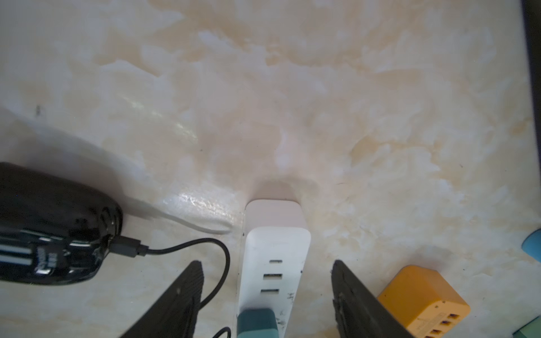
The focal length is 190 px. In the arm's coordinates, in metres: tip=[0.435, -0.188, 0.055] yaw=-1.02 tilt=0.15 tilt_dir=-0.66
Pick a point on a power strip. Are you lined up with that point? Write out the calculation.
Power strip: at (278, 249)
Spot straight below the gripper: (264, 249)
Gap right in the image ≈ 0.008 m
Gap up in the image ≈ 0.000 m
Image right, in the arm's axes = (cos(yaw), sin(yaw)) = (cos(-1.02), sin(-1.02)) = (0.523, -0.852)
Image up, in the arm's axes = (-sin(yaw), cos(yaw)) = (0.852, 0.523)
Move = gap right · image right + gap up · image up = 0.008 · (0.523, -0.852) + 0.000 · (0.852, 0.523) = (0.004, -0.007) m
Goal = tip + move = (0.435, -0.188) + (0.004, -0.007) = (0.439, -0.195) m
Distance to move = √(0.004² + (-0.007)²) = 0.008 m
Lined up (within 0.02 m)? 0.008 < 0.02, so yes
